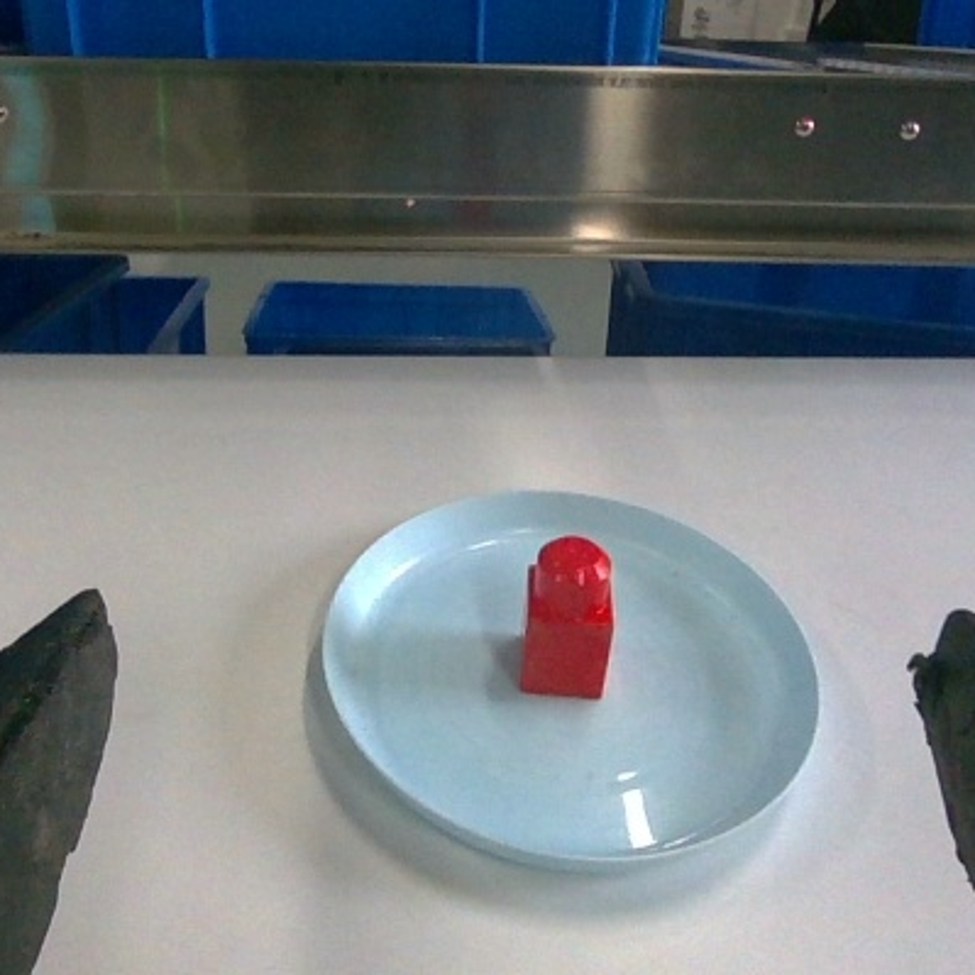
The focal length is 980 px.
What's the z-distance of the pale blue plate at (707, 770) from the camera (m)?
Around 0.335 m.

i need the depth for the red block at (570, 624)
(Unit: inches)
Estimated at 13.6 in.

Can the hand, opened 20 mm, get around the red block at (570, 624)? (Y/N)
N.

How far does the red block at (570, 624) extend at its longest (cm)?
It comes to about 6.0 cm.

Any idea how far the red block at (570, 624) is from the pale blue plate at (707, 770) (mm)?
Somewhere around 67 mm.

